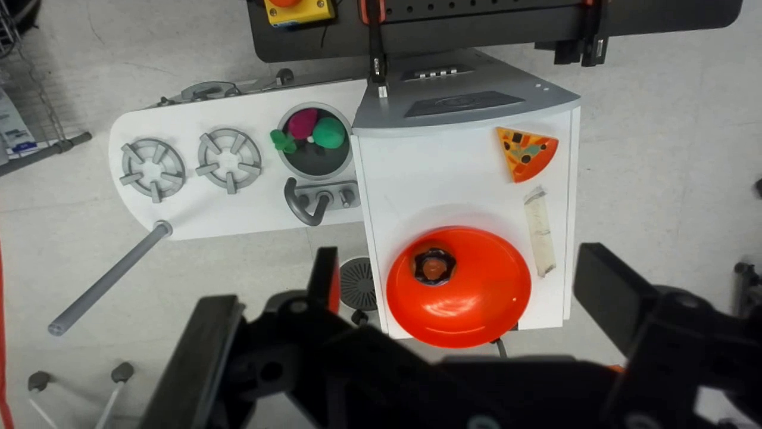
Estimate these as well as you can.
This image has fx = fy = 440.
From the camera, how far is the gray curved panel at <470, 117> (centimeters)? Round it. about 48 cm
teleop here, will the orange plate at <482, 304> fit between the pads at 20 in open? yes
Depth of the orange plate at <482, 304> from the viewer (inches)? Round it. about 23 in
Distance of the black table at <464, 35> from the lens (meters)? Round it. about 0.56 m
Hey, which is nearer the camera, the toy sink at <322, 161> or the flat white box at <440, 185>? the flat white box
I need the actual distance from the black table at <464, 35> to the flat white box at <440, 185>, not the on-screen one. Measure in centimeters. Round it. about 20 cm
